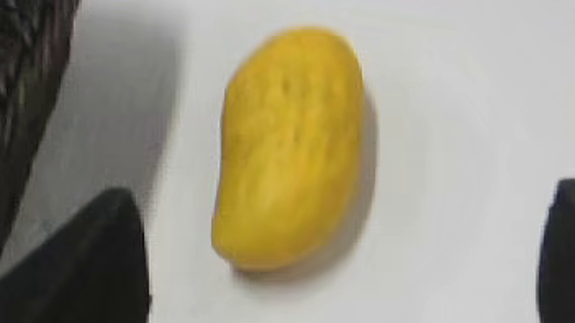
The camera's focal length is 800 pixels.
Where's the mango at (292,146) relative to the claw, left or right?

left

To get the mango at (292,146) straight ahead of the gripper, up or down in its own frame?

down

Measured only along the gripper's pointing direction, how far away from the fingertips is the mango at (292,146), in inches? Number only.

7.0

